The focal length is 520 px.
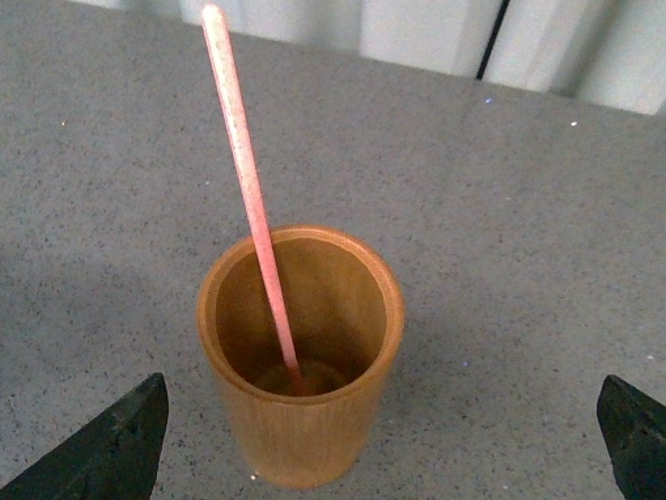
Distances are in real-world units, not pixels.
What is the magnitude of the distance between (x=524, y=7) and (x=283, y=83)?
0.747 feet

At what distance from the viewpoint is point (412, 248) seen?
389 mm

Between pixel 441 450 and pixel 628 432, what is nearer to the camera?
pixel 628 432

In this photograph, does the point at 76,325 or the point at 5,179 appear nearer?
the point at 76,325

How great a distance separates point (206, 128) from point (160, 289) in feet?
0.547

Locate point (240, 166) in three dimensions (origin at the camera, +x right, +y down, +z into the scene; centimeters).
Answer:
(-3.5, -3.1, 19.9)

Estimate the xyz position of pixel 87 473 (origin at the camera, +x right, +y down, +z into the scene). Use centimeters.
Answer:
(-3.4, 3.1, 7.0)

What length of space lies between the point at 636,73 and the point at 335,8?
30.1cm

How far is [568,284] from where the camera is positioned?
0.378 m

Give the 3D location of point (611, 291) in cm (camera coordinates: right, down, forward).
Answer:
(20.3, 3.0, 37.7)

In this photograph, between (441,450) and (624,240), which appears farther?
(624,240)

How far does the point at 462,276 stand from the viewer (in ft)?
1.231

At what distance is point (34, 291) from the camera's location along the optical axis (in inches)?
13.59

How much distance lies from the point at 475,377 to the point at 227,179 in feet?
0.788

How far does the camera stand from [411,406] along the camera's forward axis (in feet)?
1.028

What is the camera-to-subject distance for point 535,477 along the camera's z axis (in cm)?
29.2

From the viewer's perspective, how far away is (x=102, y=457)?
0.074m

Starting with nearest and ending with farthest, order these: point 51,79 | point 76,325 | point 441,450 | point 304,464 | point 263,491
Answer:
point 304,464 → point 263,491 → point 441,450 → point 76,325 → point 51,79

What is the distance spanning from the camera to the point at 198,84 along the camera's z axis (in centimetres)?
49.0

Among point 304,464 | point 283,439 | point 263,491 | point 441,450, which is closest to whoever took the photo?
point 283,439

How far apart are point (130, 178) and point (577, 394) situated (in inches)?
14.14

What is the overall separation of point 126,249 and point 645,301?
37.6 centimetres

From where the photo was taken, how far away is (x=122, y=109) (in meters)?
0.463
